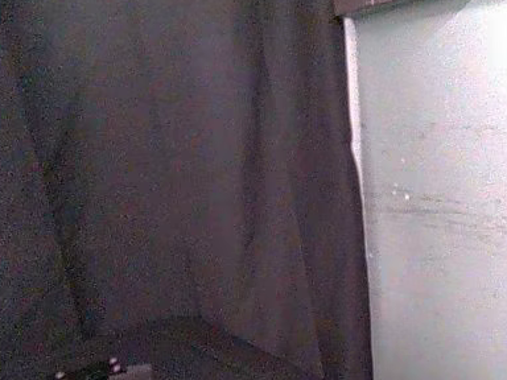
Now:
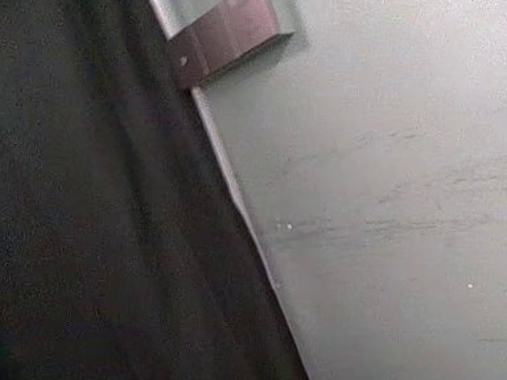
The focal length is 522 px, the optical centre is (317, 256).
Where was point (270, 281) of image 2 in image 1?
[364, 249]
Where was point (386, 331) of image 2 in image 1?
[480, 340]
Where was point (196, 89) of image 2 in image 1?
[348, 19]
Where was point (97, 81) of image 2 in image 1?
out of view
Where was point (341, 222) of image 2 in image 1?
[471, 208]
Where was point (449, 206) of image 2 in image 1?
out of view
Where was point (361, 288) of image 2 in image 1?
[468, 285]
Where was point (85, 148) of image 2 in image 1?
[217, 51]
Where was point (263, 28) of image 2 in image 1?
out of view
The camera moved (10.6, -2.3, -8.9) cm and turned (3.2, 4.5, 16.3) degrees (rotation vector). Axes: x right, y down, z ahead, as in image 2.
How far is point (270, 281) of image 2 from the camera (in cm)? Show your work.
Match in image 1: (364, 249)
Lens distortion: small
Without the rotation = (364, 249) rotated by (-3.2, -4.5, -16.3) degrees = (324, 271)
Shift in x = 324 - 270 = 54 px
Pixels from centre = 324 - 317 = 7 px
Depth = (focal length * move right - pixels from centre * move ahead) / shift = (522 * 10.6 - 7 * (-8.9)) / 54 = (5533.2 - (-62.3)) / 54 = 5595.5 / 54 = 103.6 cm
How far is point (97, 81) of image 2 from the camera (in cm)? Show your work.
Match in image 1: out of view, so can't triangulate
Depth by eye ~ 90.4 cm
